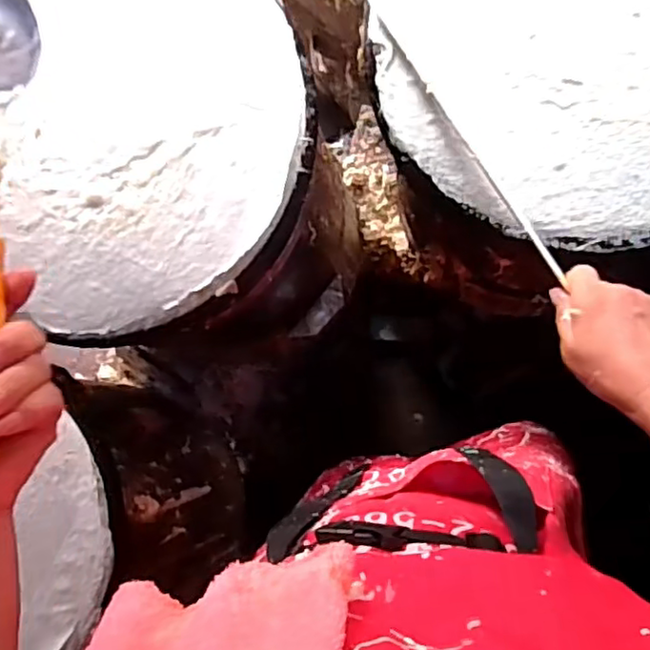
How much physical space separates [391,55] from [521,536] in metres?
0.42

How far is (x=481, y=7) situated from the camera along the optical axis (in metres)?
0.56

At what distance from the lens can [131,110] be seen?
618 millimetres

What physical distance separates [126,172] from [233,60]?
0.459 feet

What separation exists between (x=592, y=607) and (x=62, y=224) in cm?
52.8

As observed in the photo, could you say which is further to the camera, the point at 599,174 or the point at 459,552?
the point at 599,174

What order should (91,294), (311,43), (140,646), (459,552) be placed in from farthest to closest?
(311,43) → (91,294) → (459,552) → (140,646)

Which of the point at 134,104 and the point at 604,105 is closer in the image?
the point at 604,105

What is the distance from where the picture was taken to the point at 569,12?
54.0cm

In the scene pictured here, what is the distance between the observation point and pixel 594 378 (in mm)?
424

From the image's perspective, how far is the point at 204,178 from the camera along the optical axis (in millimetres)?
591

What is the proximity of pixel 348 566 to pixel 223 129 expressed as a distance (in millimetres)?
436

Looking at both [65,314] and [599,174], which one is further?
[65,314]

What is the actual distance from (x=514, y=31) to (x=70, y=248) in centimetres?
42.2

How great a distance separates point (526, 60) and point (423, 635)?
468mm

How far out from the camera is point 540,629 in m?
0.26

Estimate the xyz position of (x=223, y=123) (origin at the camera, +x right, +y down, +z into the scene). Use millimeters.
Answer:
(-82, -170, 602)

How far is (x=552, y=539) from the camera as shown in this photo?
429 mm

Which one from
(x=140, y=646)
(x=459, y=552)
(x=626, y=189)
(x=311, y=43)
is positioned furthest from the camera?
(x=311, y=43)

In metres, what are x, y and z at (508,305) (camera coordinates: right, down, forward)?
(0.249, -0.023, 0.834)

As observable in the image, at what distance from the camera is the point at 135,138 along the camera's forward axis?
60.6 cm

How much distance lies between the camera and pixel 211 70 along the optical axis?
624mm

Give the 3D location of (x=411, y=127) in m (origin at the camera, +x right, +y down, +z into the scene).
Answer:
(0.078, -0.165, 0.563)
